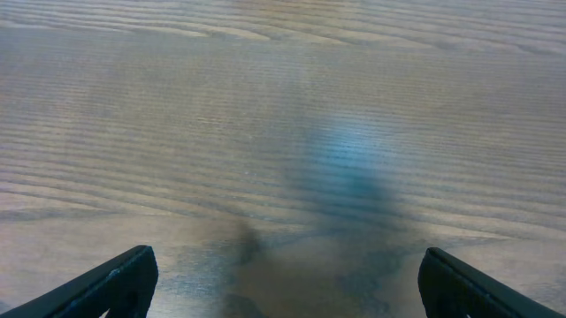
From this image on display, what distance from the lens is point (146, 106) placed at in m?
0.234

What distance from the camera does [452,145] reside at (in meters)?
0.215

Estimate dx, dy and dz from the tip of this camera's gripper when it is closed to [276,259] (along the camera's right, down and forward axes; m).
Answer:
(-0.004, 0.027, 0.080)

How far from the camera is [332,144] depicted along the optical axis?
0.707ft

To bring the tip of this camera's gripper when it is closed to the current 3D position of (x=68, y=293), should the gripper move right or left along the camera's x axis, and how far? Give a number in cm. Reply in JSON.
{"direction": "left", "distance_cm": 4.7}

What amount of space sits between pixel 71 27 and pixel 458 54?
0.377m

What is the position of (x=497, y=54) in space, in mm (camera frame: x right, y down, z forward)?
(197, -98, 264)

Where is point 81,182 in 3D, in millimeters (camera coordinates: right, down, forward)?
(-143, 16, 200)

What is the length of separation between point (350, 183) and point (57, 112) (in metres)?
0.238

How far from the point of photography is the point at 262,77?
0.820 ft

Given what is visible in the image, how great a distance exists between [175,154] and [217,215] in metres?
0.060

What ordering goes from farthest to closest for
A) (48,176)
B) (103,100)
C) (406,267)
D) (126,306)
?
(103,100), (48,176), (406,267), (126,306)

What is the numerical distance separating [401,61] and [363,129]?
0.089 m

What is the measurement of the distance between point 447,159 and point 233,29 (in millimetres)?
225

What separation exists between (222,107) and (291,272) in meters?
0.138

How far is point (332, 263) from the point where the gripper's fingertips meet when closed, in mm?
89

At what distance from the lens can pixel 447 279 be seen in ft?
0.254

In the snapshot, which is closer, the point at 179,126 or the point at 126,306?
the point at 126,306

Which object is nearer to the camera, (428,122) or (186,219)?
(186,219)

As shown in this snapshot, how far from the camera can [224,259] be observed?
0.574 ft

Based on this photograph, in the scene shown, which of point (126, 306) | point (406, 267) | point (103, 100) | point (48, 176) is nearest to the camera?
point (126, 306)

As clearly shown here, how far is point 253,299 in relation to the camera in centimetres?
16.4

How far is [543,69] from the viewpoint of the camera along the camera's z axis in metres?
0.254

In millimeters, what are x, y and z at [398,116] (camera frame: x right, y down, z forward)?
(90, -35, 229)

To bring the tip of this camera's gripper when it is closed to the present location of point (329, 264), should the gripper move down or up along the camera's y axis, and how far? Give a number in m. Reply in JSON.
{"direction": "down", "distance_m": 0.030}

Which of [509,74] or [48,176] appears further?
[509,74]

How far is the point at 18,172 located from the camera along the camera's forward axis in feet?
0.668
